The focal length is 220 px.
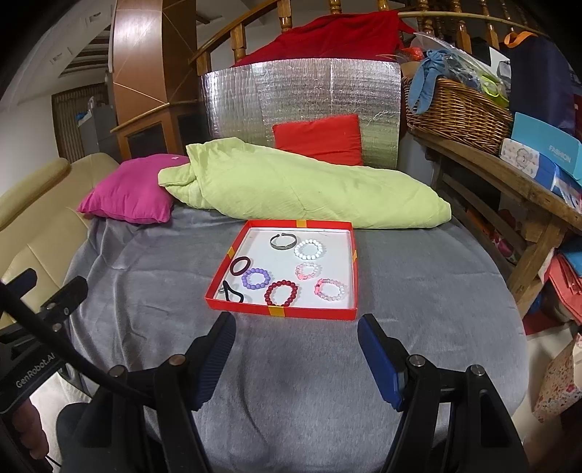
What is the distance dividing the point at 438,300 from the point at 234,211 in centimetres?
54.5

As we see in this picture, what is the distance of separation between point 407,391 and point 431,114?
2.765 ft

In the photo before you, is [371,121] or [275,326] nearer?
[275,326]

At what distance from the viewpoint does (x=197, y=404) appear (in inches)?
2.43

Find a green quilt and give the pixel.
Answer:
(302, 189)

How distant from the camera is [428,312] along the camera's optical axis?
1.128ft

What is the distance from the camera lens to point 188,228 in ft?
2.164

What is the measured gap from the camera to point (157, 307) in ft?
1.291

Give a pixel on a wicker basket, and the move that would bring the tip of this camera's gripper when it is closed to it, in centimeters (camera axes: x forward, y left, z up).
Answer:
[458, 112], offset (33.8, -53.0, 50.2)

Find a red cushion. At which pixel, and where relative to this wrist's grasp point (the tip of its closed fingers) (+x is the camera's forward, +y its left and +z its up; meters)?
[320,138], offset (0.798, -0.116, 0.578)

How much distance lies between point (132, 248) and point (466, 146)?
1104 millimetres

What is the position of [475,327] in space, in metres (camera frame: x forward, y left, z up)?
(0.299, -0.337, -0.132)

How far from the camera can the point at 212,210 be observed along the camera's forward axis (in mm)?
655

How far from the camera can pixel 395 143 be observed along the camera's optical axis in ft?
3.017

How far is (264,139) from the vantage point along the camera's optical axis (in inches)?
40.79

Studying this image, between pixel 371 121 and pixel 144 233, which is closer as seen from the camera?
pixel 144 233

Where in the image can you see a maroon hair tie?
[240,265]

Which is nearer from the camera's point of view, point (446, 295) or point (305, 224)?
point (446, 295)

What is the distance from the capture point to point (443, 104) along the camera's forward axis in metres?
0.485

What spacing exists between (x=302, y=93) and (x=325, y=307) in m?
0.992

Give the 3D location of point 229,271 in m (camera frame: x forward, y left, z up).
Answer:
(0.463, 0.140, -0.034)

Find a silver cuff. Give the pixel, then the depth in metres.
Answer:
[282, 241], 0.533 metres

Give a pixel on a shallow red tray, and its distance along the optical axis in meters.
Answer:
[282,311], 0.358 meters
